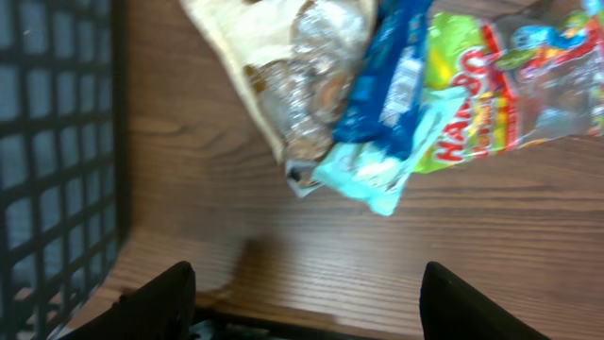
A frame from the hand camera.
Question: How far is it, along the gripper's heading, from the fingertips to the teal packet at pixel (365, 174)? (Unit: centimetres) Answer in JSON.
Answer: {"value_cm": 16.4}

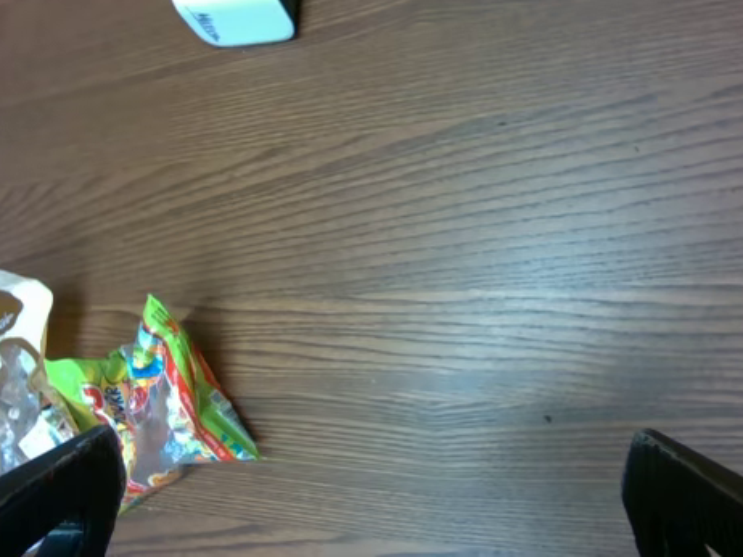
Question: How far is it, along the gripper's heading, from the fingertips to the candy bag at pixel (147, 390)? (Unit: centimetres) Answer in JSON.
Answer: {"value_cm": 22.8}

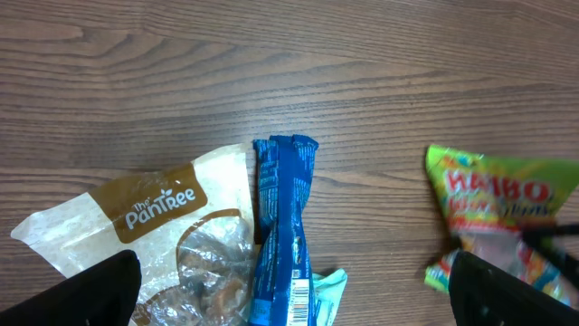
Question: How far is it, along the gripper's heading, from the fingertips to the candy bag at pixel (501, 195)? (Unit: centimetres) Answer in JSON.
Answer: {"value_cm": 19.4}

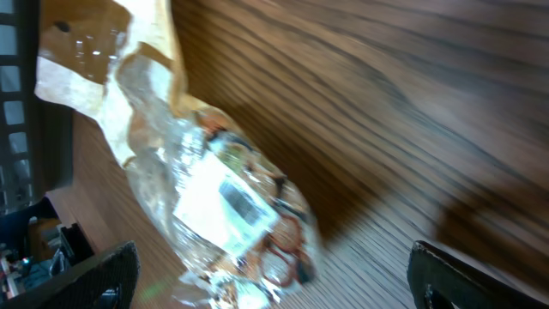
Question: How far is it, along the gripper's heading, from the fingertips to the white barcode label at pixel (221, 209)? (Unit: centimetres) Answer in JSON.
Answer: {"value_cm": 3.3}

